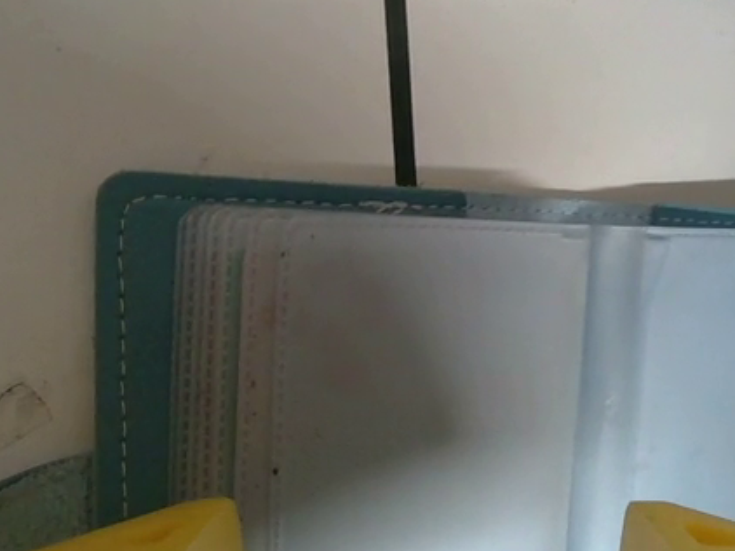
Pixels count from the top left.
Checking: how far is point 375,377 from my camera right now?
I'd say 10.9 centimeters.
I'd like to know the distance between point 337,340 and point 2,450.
It's about 4.9 centimeters.
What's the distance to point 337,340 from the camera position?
Roughly 10.5 centimeters from the viewpoint.
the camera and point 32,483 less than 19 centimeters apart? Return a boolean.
true
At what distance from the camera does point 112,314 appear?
About 10.1 centimeters from the camera.
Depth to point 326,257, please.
Roughly 10.2 centimeters from the viewpoint.
